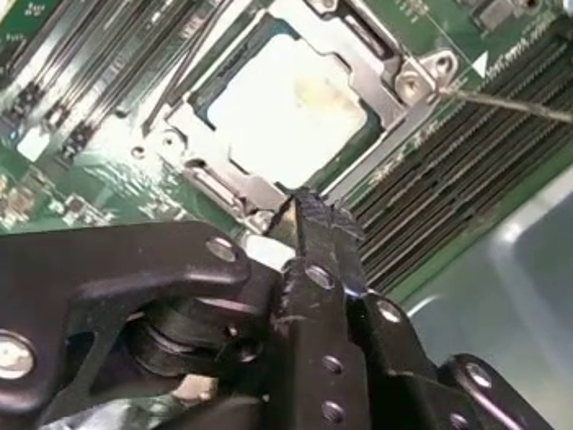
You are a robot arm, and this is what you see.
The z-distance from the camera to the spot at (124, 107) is 22.3cm.
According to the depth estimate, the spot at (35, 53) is 21.1cm from the camera.
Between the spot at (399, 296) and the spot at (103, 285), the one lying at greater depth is the spot at (399, 296).
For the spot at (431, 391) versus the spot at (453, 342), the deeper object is the spot at (453, 342).
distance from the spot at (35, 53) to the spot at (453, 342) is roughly 17.3cm
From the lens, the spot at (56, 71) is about 21.4cm away.
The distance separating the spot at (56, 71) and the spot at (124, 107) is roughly 2.5cm.
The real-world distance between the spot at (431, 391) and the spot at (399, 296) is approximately 16.7cm.
